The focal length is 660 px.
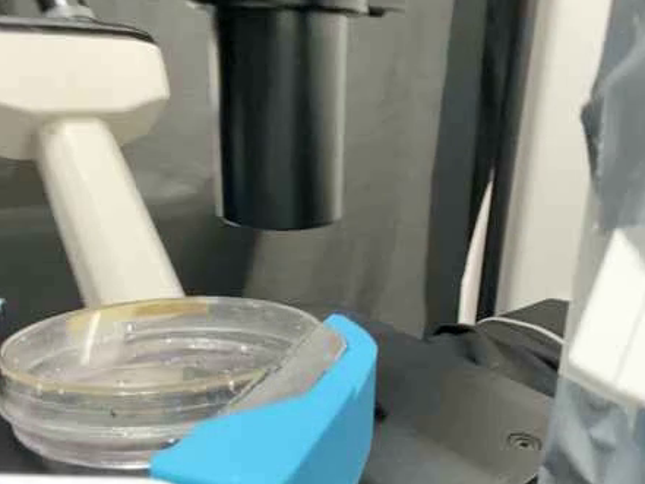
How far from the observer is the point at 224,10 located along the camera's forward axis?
0.655 feet

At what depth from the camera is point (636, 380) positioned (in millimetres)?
89

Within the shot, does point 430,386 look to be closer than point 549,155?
Yes

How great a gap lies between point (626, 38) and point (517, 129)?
0.70 m

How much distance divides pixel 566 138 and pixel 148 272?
560 mm

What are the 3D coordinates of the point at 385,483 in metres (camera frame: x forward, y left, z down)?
(0.217, -0.021, 0.081)

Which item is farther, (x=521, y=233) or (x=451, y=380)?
(x=521, y=233)

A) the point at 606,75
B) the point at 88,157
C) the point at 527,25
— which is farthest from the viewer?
the point at 527,25

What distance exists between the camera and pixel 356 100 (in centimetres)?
77.9

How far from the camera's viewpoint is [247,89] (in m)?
0.20

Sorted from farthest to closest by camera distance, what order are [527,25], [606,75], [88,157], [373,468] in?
[527,25] → [88,157] → [373,468] → [606,75]

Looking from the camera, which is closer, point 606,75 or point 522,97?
point 606,75

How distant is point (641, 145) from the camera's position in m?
0.10

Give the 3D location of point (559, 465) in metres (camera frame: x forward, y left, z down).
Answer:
(0.145, -0.053, 0.050)

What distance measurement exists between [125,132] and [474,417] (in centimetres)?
26.4

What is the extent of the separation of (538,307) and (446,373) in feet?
1.59

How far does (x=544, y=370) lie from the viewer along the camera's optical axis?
23.13 inches

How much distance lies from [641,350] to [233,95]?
0.15 m

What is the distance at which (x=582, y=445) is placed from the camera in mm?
138

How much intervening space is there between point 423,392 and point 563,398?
132 millimetres

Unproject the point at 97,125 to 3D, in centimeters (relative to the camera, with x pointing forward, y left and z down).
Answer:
(37.3, 12.4, -6.4)

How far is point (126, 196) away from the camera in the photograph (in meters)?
0.36

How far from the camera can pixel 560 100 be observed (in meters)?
0.75
